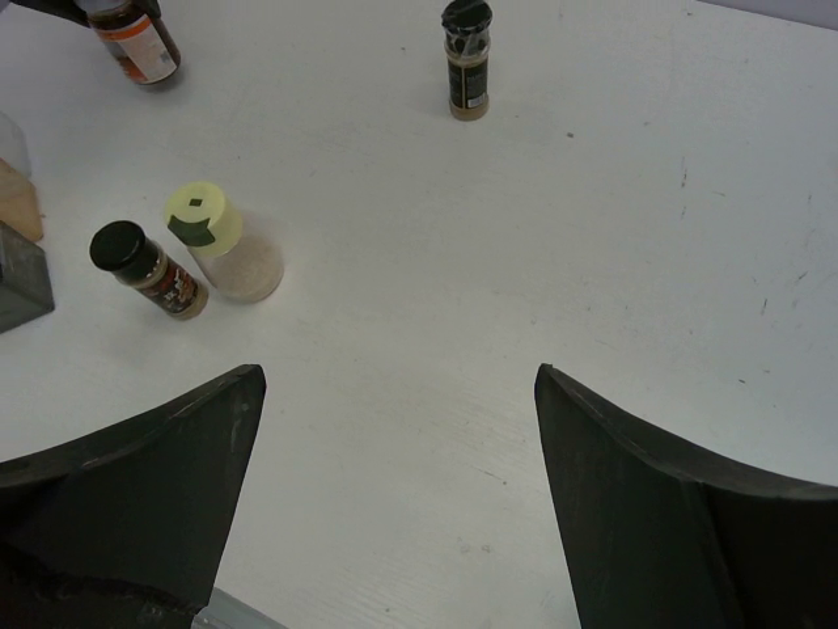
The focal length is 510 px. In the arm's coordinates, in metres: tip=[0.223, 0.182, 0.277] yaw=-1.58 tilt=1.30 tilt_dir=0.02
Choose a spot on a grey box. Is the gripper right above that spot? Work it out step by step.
Grey box: pixel (24, 275)
Going straight down, the gripper lands at: (444, 482)
Offset right in the picture ≈ -0.362 m
Offset up in the picture ≈ 0.166 m
Picture right, in the arm's axes = (cos(yaw), sin(yaw)) = (cos(-1.58), sin(-1.58)) = (-0.009, -1.000)
Picture up, in the arm's axes = (-sin(yaw), cos(yaw)) = (1.000, -0.009)
Move = offset right × picture right + offset up × picture up = -0.362 × (-0.009, -1.000) + 0.166 × (1.000, -0.009) = (0.169, 0.361) m
Goal = tip + move = (0.223, 0.182) + (0.169, 0.361) = (0.392, 0.543) m
Distance to move = √(0.169² + 0.361²) = 0.399 m
Lined up (within 0.02 m)? 0.399 ≥ 0.02, so no
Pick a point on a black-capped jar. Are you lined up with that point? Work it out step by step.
Black-capped jar: pixel (123, 252)
Going straight down, the gripper lands at: (444, 482)
Offset right in the picture ≈ -0.221 m
Offset up in the picture ≈ 0.144 m
Picture right, in the arm's axes = (cos(yaw), sin(yaw)) = (cos(-1.58), sin(-1.58)) = (-0.009, -1.000)
Picture up, in the arm's axes = (-sin(yaw), cos(yaw)) = (1.000, -0.009)
Move = offset right × picture right + offset up × picture up = -0.221 × (-0.009, -1.000) + 0.144 × (1.000, -0.009) = (0.146, 0.220) m
Goal = tip + move = (0.223, 0.182) + (0.146, 0.220) = (0.369, 0.402) m
Distance to move = √(0.146² + 0.220²) = 0.264 m
Lined up (within 0.02 m)? 0.264 ≥ 0.02, so no
